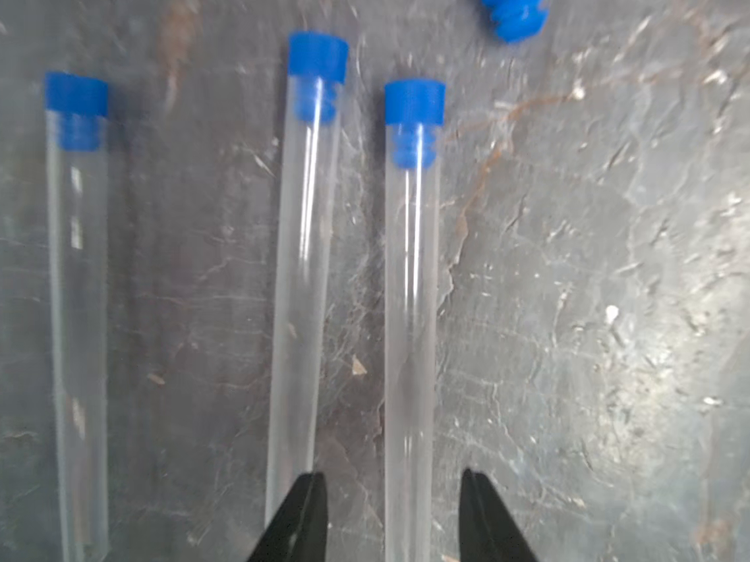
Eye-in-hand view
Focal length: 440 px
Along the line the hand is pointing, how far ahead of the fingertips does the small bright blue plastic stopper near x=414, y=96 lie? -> Approximately 0.056 m.
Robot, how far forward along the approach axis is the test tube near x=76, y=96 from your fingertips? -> Approximately 0.074 m.
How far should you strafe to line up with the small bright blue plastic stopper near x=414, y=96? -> Right by 0.006 m.
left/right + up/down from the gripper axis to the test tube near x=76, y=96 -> Left by 0.093 m, up by 0.067 m.
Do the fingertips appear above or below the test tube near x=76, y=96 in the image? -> Below.
